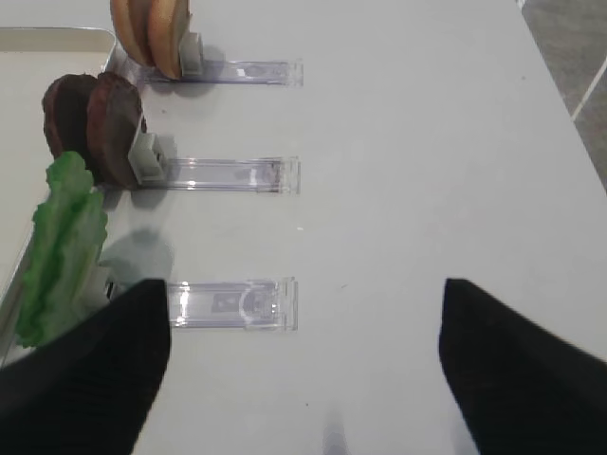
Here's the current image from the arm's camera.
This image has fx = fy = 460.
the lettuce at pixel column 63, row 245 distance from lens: 257 mm
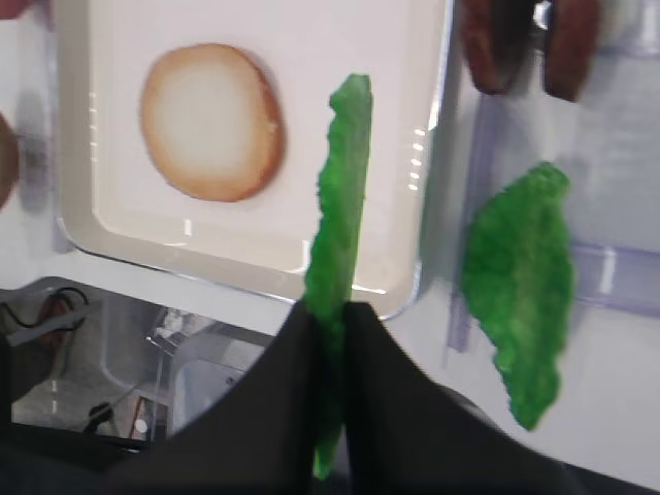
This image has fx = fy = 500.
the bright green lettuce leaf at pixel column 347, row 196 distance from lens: 108 mm
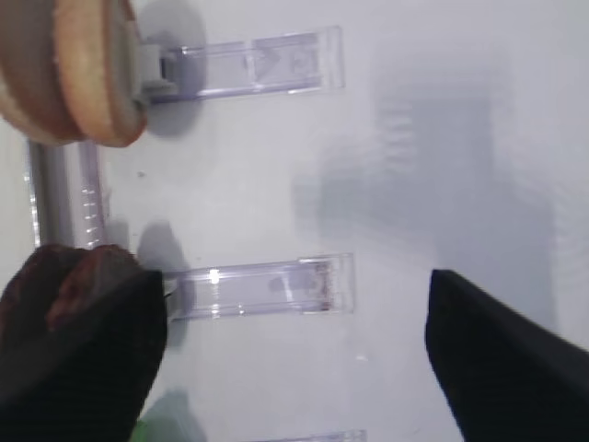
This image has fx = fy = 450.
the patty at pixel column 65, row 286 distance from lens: 230 mm
